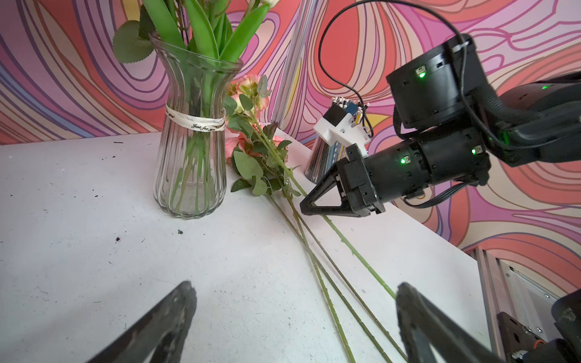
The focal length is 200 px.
the spot at pixel (324, 188) observed depth = 27.9 centimeters
the spot at pixel (334, 261) camera range = 33.7 centimeters
the spot at pixel (91, 56)/the spot at pixel (211, 303) farther from lens = The spot at pixel (91, 56)
the spot at pixel (227, 27) depth estimate = 22.2 centimeters
the spot at pixel (227, 27) / the spot at pixel (324, 188) distance = 21.2 centimeters
